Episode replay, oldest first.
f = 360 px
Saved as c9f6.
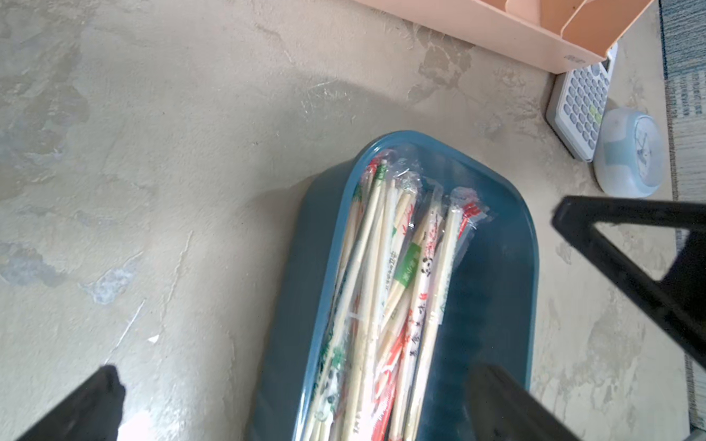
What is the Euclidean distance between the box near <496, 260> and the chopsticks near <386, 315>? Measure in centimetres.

8.7 cm

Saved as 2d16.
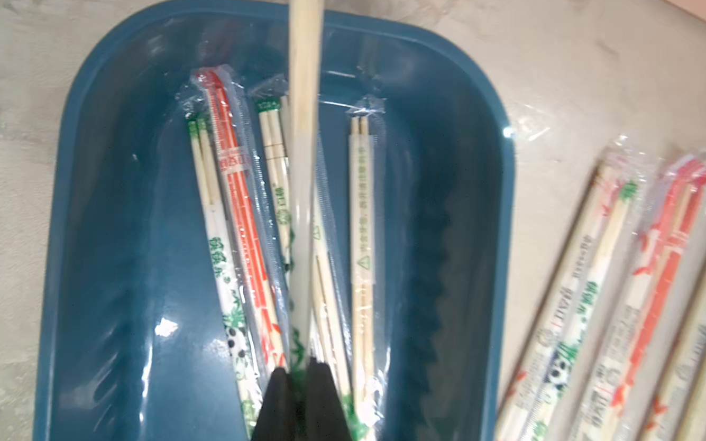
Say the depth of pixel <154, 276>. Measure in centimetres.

17.4 cm

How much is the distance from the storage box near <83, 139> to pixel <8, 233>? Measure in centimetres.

9.4 cm

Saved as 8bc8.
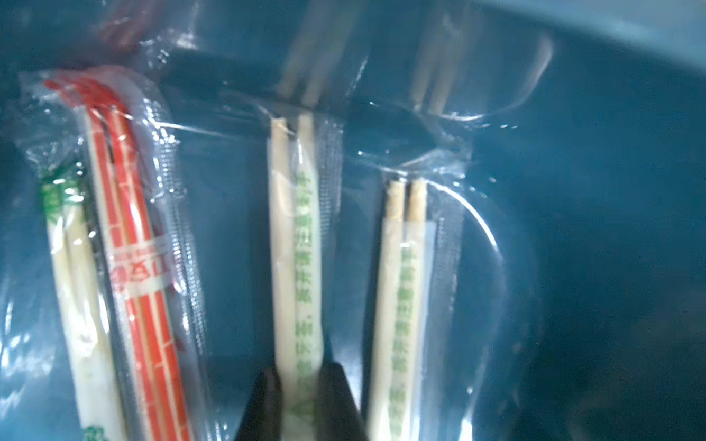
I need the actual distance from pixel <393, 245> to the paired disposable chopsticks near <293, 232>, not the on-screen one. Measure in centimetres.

2.7 cm

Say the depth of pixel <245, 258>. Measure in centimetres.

8.9 cm

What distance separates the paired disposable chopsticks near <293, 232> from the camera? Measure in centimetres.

8.7 cm

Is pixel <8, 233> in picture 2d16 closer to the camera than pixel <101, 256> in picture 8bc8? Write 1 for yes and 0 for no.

0

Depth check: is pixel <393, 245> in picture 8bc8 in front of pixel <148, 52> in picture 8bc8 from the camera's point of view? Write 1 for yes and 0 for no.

0

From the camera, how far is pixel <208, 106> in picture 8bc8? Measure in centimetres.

8.0 cm

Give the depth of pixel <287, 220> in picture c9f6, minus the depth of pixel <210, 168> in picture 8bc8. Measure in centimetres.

13.6 cm

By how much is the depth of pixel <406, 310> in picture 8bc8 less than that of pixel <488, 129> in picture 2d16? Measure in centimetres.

4.3 cm

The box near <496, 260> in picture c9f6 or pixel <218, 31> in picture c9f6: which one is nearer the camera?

pixel <218, 31> in picture c9f6

